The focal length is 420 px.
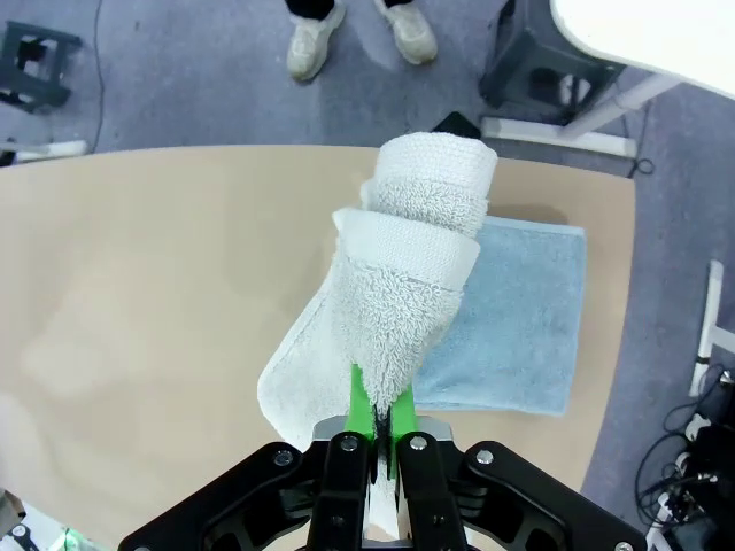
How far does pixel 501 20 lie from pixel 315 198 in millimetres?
1065

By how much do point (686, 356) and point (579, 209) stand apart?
130.7 centimetres

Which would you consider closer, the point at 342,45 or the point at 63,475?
the point at 63,475

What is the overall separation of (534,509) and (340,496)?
4.5 cm

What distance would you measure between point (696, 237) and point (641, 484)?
0.974m

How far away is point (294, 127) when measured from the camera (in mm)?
1225

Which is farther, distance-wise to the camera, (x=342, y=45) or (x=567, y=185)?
(x=342, y=45)

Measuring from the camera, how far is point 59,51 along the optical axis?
1245mm

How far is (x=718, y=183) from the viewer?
108.2 cm

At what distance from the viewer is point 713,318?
111.2cm

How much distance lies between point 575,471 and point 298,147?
0.435m

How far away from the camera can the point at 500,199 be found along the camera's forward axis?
354mm

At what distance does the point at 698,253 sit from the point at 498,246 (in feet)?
4.301

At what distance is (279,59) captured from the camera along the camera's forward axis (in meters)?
1.198

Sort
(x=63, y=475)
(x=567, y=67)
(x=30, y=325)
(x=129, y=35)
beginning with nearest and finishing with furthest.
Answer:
(x=30, y=325), (x=63, y=475), (x=567, y=67), (x=129, y=35)

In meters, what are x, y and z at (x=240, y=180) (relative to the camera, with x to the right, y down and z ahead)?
(-0.124, -0.100, 0.377)

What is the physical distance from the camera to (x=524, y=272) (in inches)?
13.13

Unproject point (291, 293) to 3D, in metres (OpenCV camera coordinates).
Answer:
(-0.074, 0.008, 0.385)

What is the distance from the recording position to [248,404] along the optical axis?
40.7 cm

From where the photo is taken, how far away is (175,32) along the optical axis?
48.21 inches

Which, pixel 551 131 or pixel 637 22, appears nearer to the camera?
pixel 637 22

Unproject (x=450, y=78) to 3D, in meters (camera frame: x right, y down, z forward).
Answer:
(0.246, -0.629, 1.148)

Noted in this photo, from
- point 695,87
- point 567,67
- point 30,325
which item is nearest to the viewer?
point 30,325
